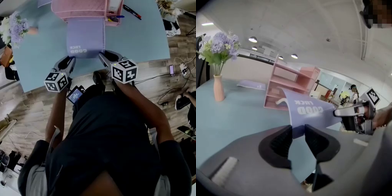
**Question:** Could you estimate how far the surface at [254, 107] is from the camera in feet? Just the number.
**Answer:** 0.9

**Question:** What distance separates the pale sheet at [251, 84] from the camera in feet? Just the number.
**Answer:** 1.5

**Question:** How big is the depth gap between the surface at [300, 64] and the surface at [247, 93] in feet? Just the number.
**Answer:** 14.6

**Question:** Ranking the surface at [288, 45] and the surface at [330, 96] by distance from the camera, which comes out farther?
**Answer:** surface at [288, 45]

